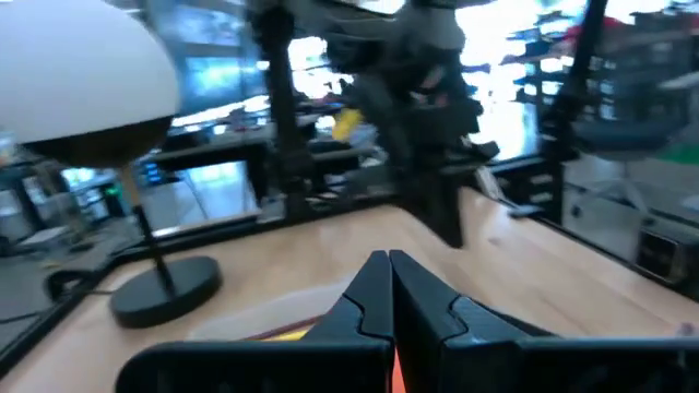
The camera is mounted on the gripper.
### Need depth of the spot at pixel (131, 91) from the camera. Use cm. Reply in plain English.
Roughly 40.4 cm.

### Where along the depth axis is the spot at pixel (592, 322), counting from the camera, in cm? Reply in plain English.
Somewhere near 33.0 cm.

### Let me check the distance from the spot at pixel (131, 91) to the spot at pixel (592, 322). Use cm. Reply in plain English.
The distance is about 54.3 cm.

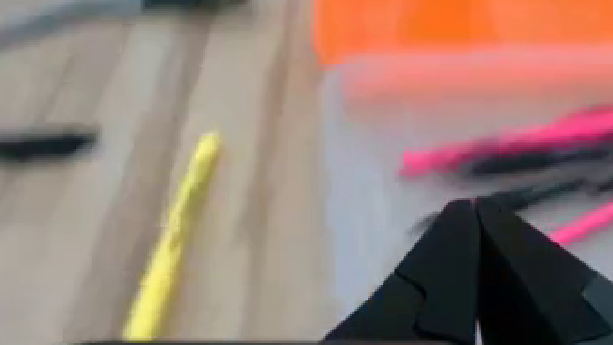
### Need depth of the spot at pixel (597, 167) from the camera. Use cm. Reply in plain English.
Roughly 26.7 cm.

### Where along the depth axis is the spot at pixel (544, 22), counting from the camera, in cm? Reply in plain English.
Somewhere near 34.1 cm.

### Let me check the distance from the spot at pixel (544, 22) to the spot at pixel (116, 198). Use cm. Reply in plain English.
The distance is about 25.9 cm.

